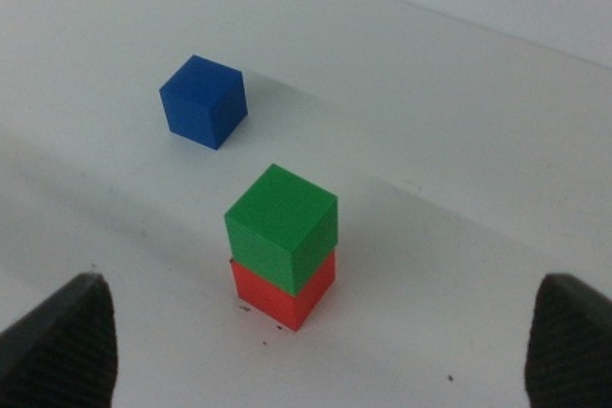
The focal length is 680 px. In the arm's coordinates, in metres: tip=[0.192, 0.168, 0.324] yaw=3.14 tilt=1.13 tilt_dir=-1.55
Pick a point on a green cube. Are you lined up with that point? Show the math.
Green cube: at (281, 218)
Spot straight below the gripper: below the picture
Offset right in the picture ≈ -0.017 m
Offset up in the picture ≈ 0.190 m
Picture right, in the arm's axes = (cos(yaw), sin(yaw)) = (cos(3.14), sin(3.14)) = (-1.000, 0.002)
Picture up, in the arm's axes = (-sin(yaw), cos(yaw)) = (-0.002, -1.000)
Move = offset right * picture right + offset up * picture up = -0.017 * (-1.000, 0.002) + 0.190 * (-0.002, -1.000) = (0.017, -0.190) m
Target = tip + move = (0.192, 0.168) + (0.017, -0.190) = (0.209, -0.022) m
Distance to move = sqrt(0.017^2 + (-0.190)^2) = 0.191 m
Lined up (within 0.02 m)? 0.191 >= 0.02, so no
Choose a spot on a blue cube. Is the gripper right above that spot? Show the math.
Blue cube: at (201, 94)
Spot straight below the gripper: below the picture
Offset right in the picture ≈ -0.084 m
Offset up in the picture ≈ 0.348 m
Picture right, in the arm's axes = (cos(yaw), sin(yaw)) = (cos(3.14), sin(3.14)) = (-1.000, 0.002)
Picture up, in the arm's axes = (-sin(yaw), cos(yaw)) = (-0.002, -1.000)
Move = offset right * picture right + offset up * picture up = -0.084 * (-1.000, 0.002) + 0.348 * (-0.002, -1.000) = (0.083, -0.348) m
Target = tip + move = (0.192, 0.168) + (0.083, -0.348) = (0.275, -0.180) m
Distance to move = sqrt(0.083^2 + (-0.348)^2) = 0.358 m
Lined up (within 0.02 m)? 0.358 >= 0.02, so no
